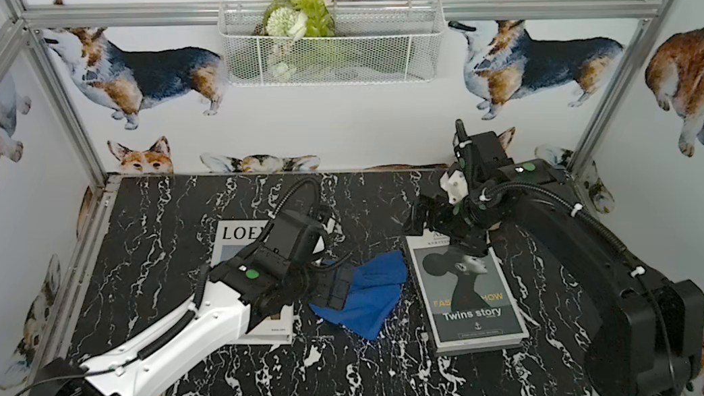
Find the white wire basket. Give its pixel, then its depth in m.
(402, 38), 0.856 m
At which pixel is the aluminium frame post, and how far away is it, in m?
(655, 4), 0.936 m
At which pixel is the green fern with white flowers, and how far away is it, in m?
(305, 13), 0.833 m
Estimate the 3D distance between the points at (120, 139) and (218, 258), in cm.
40.7
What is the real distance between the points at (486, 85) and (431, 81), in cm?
23.0
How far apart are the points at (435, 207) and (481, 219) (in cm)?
8.4
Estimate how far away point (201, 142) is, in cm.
120.0
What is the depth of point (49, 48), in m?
1.003
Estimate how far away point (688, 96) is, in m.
0.923
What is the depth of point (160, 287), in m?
1.041
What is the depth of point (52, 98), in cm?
105.2
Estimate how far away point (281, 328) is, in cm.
92.8
